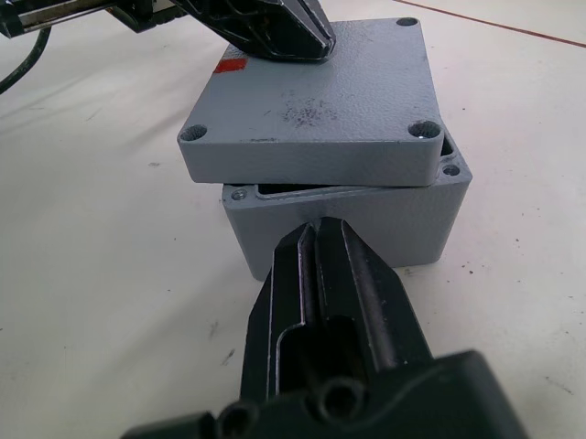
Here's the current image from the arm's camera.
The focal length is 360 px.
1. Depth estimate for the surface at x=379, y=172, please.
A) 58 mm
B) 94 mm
B)
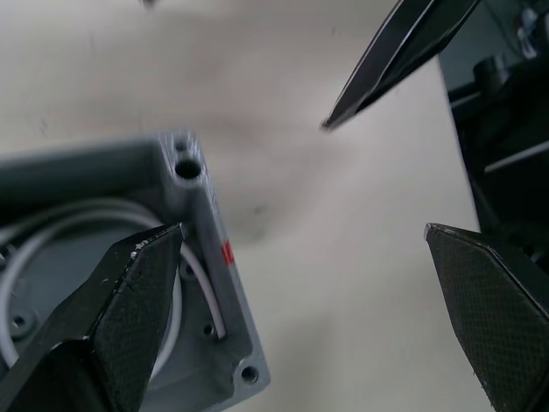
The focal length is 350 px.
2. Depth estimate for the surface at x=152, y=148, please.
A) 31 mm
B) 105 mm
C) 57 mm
B)
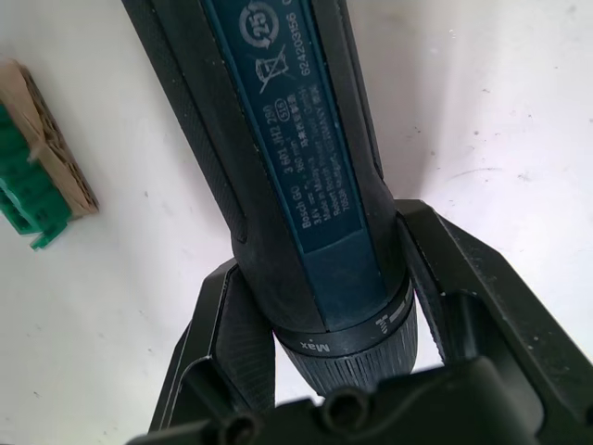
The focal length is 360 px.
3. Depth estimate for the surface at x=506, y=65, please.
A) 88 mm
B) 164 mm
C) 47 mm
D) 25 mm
A)
